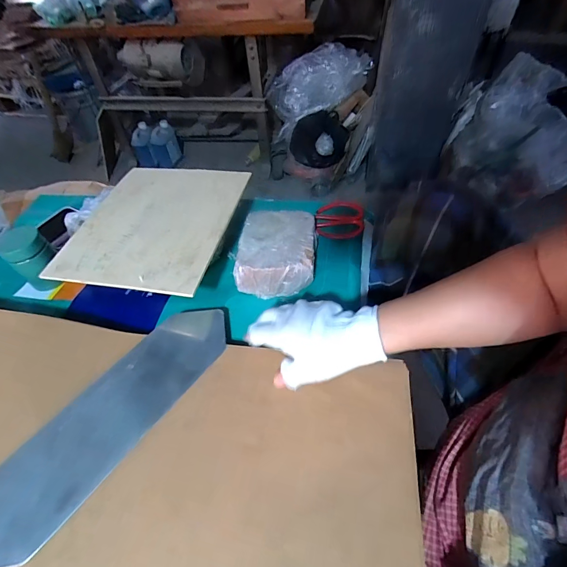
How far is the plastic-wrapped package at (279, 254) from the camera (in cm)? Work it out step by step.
Edges: (274, 211), (274, 298)
Actual size: about 13.7 cm
Size in pixels = 298 - 211 = 87 px
Focal length: about 340 px
Distance from the camera = focal length * actual size / size in pixels = 340 * 13.7 / 87 = 53.5 cm
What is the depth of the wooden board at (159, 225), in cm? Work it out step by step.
Edges: (41, 277), (250, 173)
Actual size: about 36.7 cm
Size in pixels = sqrt((250 - 41)^2 + (277 - 173)^2) = 233 px
Distance from the camera = focal length * actual size / size in pixels = 340 * 36.7 / 233 = 53.6 cm
